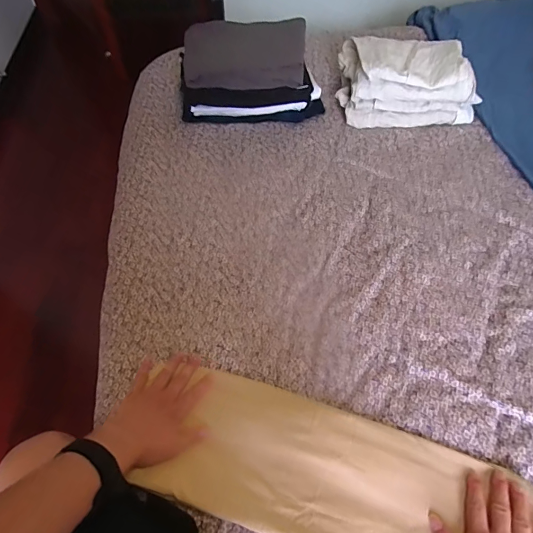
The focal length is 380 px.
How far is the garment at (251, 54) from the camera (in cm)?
77.5
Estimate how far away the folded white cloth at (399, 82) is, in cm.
85.9
